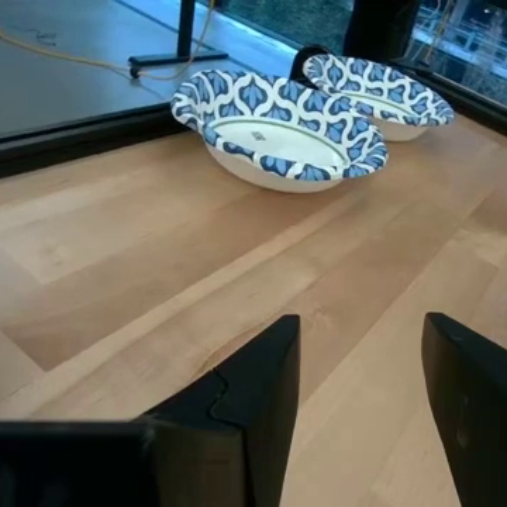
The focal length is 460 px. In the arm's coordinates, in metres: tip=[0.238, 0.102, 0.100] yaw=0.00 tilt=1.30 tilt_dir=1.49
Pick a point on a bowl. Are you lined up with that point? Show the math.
Bowl: at (285, 134)
Where the gripper would land, going straight down: below the picture
Offset right in the picture ~ -0.022 m
Offset up in the picture ~ 0.348 m
Picture right, in the arm's axes = (cos(yaw), sin(yaw)) = (cos(0.00), sin(0.00)) = (1.000, 0.000)
Picture up, in the arm's axes = (-sin(yaw), cos(yaw)) = (0.000, 1.000)
Move = offset right * picture right + offset up * picture up = -0.022 * (1.000, 0.000) + 0.348 * (0.000, 1.000) = (-0.022, 0.348) m
Target = tip + move = (0.238, 0.102) + (-0.022, 0.348) = (0.216, 0.450) m
Distance to move = sqrt((-0.022)**2 + 0.348**2) = 0.349 m
Lined up (within 0.02 m)? 0.349 >= 0.02, so no
